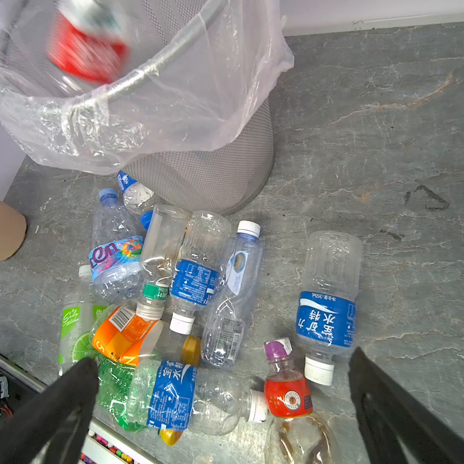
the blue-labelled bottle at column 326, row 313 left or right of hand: Right.
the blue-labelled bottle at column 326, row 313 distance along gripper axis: 15 cm.
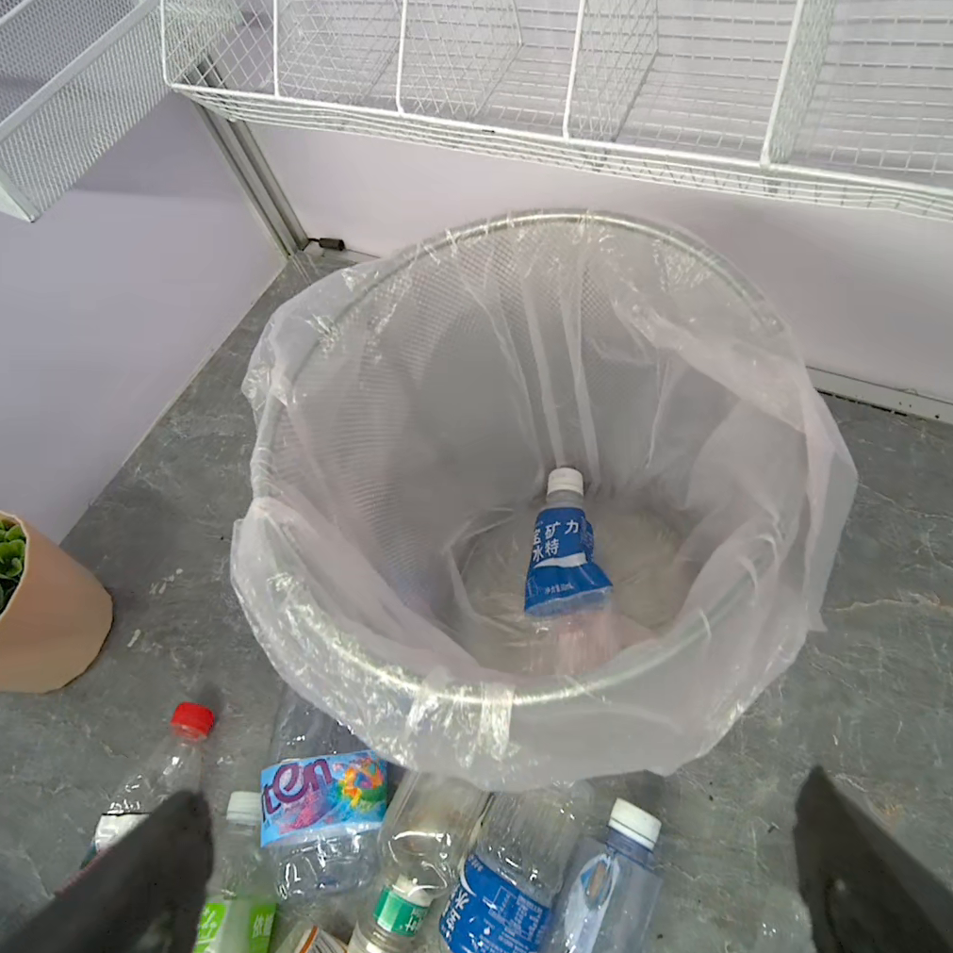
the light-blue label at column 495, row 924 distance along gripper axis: 17 cm.
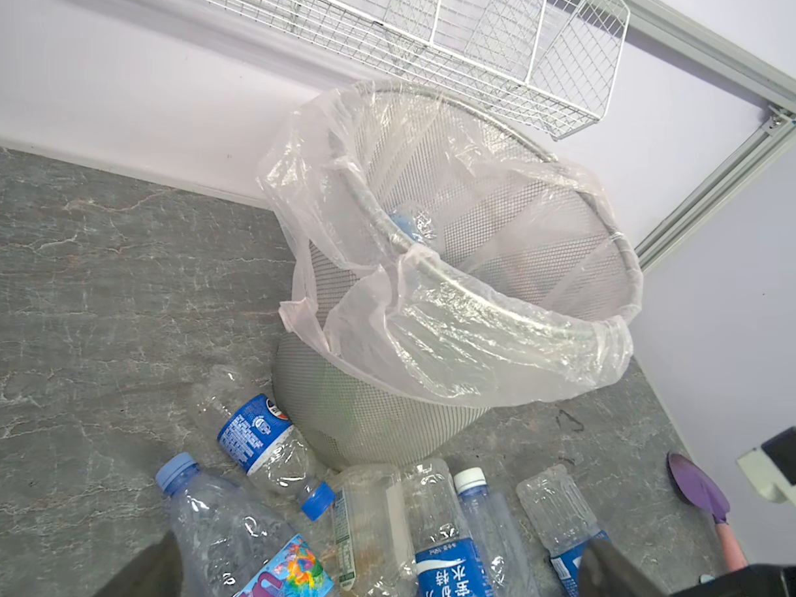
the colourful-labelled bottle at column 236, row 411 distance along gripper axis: 26 cm.
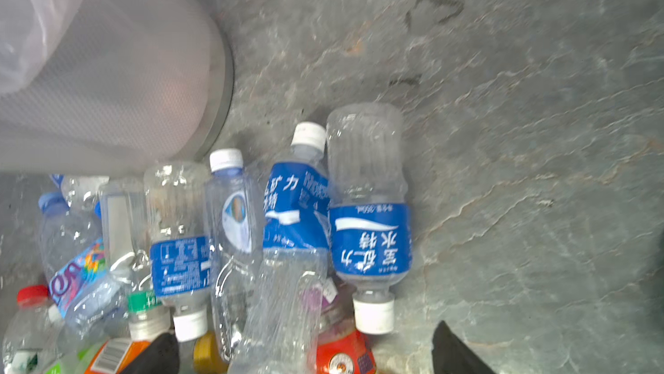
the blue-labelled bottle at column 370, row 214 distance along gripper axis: 12 cm.
